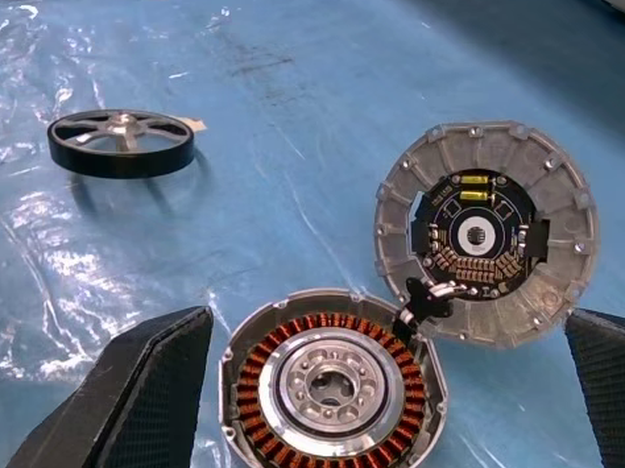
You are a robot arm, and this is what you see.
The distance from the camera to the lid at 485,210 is 8.6 in.
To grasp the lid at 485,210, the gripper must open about 3.6 in.
